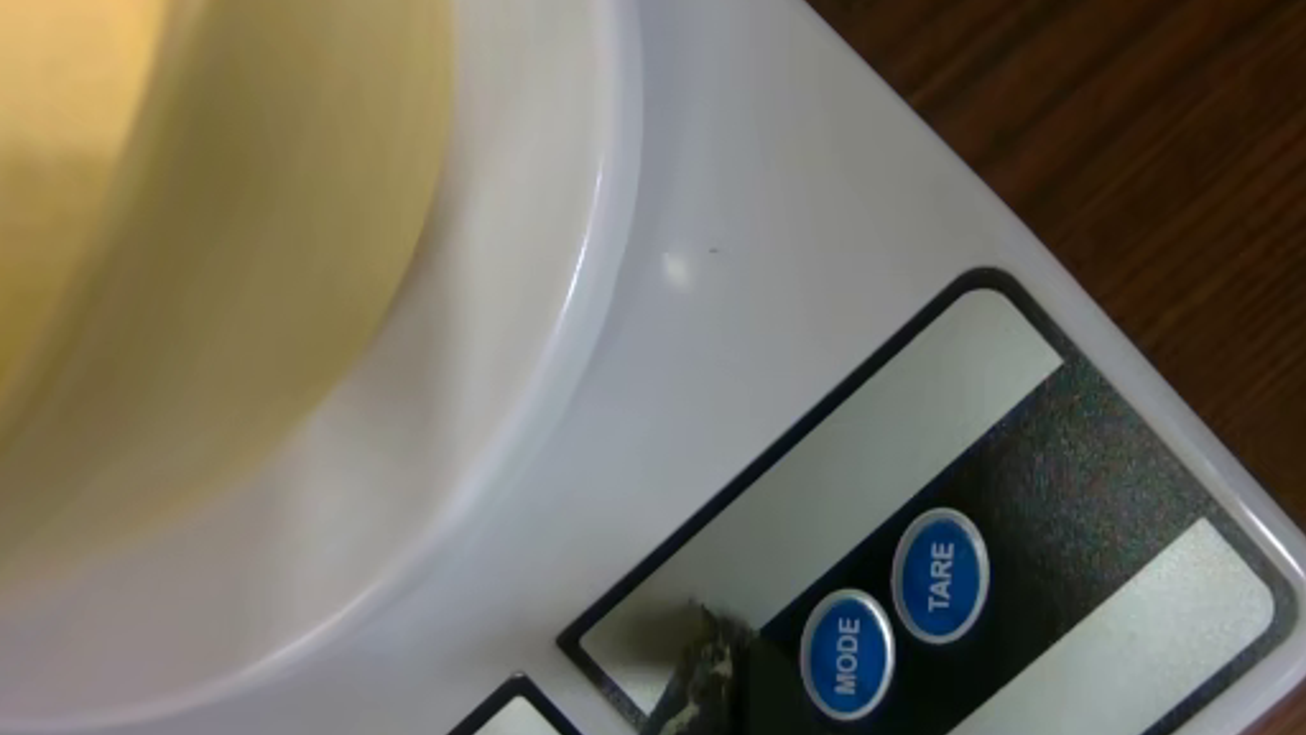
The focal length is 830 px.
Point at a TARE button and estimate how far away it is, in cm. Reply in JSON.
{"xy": [942, 572], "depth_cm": 9.6}
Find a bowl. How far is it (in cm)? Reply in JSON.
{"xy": [167, 210], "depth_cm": 8.9}
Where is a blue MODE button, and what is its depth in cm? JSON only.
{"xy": [845, 657], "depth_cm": 9.7}
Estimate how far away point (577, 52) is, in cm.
8.8
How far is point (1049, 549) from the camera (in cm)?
9.5
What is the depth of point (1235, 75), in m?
0.112
